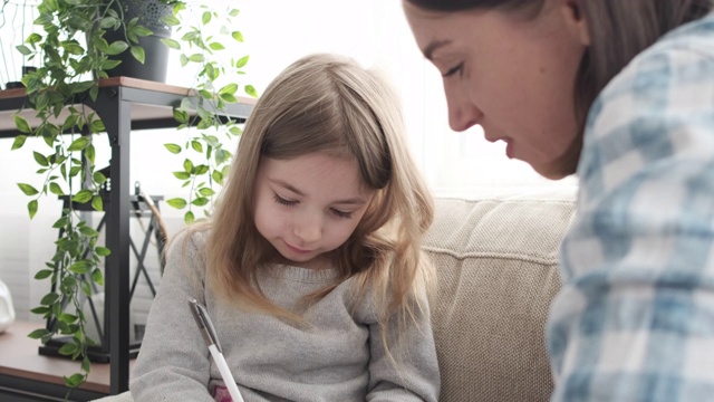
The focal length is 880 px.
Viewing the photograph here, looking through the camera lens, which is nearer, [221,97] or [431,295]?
[431,295]

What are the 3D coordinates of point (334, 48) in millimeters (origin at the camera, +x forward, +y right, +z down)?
(1998, -52, -346)

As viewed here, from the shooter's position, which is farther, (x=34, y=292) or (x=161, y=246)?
(x=34, y=292)

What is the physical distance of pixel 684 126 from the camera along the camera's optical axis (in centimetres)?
33

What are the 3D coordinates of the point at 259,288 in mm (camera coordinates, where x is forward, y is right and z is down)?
(1263, -140, 126)

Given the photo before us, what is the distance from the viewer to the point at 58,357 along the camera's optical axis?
1.93 m

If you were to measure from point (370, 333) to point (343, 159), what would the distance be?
0.26 metres

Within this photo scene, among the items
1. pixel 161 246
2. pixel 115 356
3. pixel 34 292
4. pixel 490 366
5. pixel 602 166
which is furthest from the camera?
pixel 34 292

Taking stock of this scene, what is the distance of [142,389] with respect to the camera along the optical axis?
120cm

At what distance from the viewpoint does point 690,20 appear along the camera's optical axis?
0.44 metres

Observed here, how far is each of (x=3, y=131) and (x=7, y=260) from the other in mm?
749

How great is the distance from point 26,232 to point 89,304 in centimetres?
99

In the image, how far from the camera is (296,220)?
1.18 m

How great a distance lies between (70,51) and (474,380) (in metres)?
0.95

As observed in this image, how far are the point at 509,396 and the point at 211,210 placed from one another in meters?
0.81

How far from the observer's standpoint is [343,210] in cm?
120

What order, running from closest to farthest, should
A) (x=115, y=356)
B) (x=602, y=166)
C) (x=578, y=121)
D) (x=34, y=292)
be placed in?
(x=602, y=166), (x=578, y=121), (x=115, y=356), (x=34, y=292)

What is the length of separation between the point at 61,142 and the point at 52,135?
0.13 metres

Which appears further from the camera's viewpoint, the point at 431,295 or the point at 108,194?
the point at 108,194

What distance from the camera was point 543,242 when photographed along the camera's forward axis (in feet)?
3.84

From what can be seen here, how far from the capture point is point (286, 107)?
123 centimetres

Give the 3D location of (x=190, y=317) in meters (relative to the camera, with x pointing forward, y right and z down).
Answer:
(1.24, -0.23, 0.16)

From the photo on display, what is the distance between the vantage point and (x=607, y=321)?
33 centimetres
